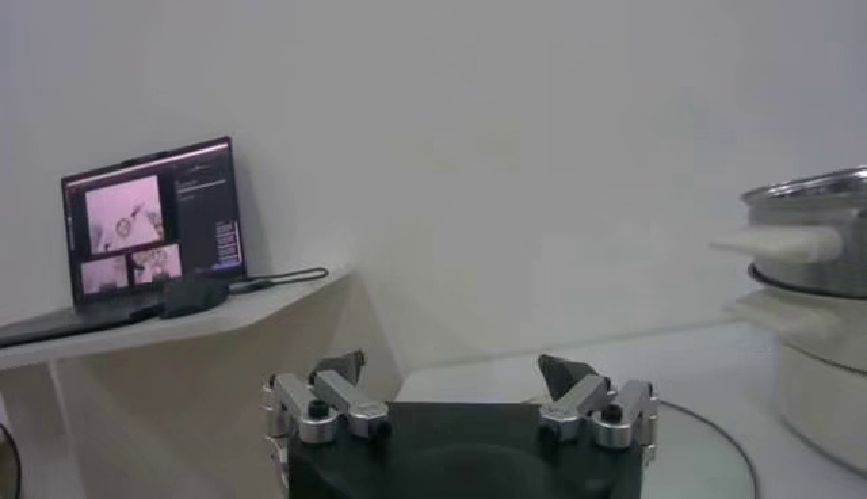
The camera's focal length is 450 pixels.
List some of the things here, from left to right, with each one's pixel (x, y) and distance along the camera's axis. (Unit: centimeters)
1. black laptop: [134, 227]; 79.4 cm
2. stainless steel steamer pot: [809, 235]; 31.5 cm
3. white cooking pot: [822, 342]; 34.0 cm

